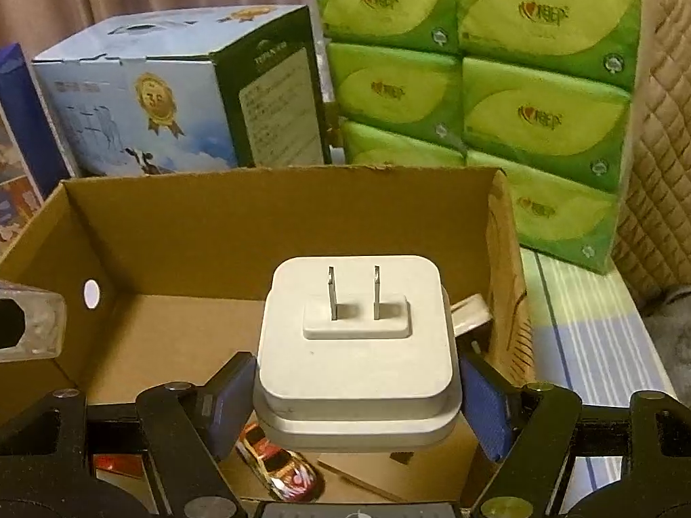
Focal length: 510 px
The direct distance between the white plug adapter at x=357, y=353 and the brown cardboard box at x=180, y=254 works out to 293 mm.
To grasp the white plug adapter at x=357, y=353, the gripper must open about 50 mm.
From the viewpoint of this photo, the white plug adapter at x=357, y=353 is 126 mm away.
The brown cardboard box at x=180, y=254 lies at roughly 383 mm from the camera.
